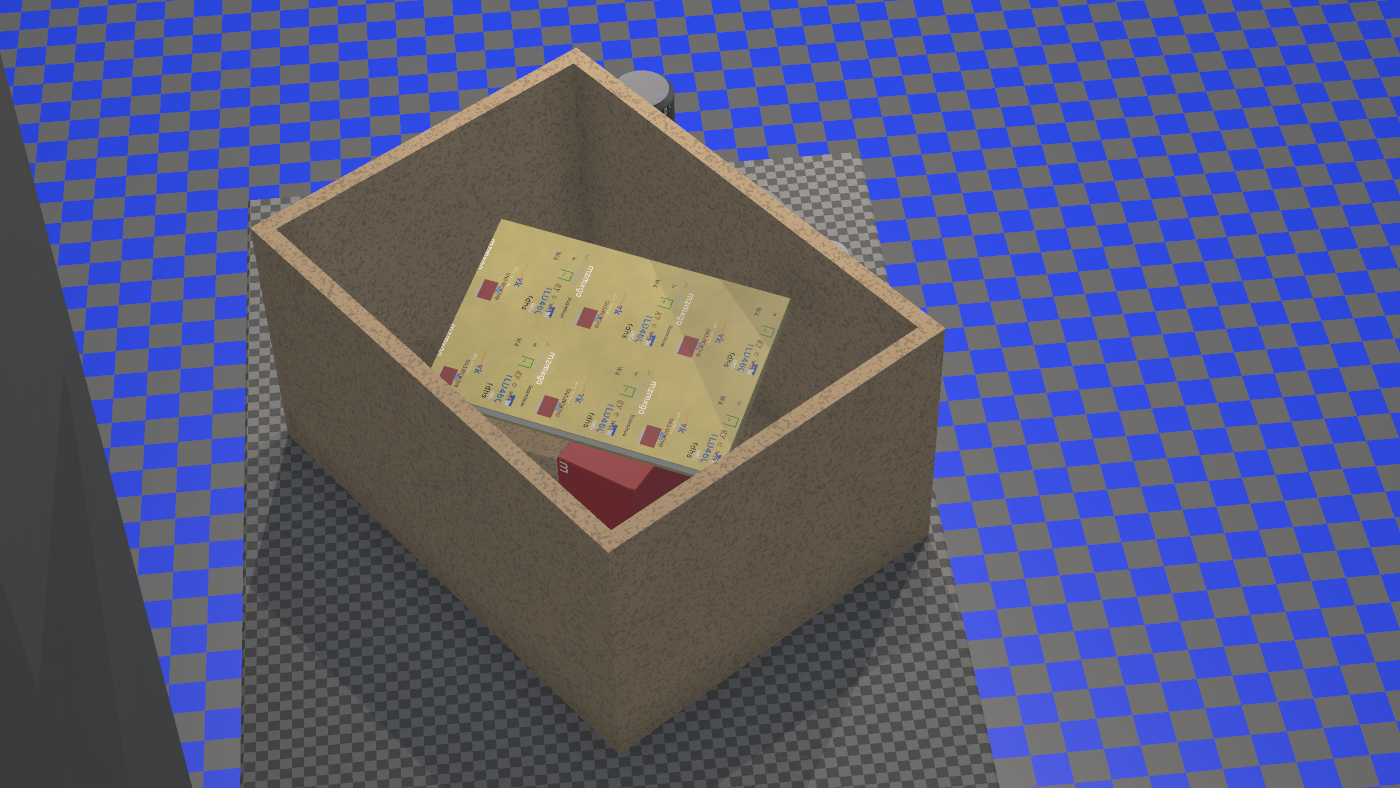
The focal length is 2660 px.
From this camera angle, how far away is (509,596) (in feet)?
6.116

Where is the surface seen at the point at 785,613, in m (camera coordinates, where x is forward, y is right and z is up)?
(1.901, 0.061, -0.157)

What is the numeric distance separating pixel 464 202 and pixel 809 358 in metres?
0.292

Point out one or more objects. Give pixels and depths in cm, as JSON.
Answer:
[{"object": "book", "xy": [610, 348], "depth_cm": 189.1}]

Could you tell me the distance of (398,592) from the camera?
6.403 feet

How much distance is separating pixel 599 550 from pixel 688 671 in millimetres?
187

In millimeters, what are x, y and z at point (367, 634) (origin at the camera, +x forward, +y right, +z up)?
(1926, -240, -174)

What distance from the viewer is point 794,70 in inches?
145.31

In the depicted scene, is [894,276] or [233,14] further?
[233,14]

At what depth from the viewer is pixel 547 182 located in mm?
2078

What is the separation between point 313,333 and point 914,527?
1.511ft

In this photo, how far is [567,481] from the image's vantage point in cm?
193.6

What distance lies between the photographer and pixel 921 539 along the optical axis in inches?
77.98

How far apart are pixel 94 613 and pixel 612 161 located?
0.659 m

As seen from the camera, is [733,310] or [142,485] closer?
[733,310]

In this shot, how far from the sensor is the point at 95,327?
336.5cm

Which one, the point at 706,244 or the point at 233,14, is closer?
the point at 706,244

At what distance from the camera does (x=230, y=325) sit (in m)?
3.365
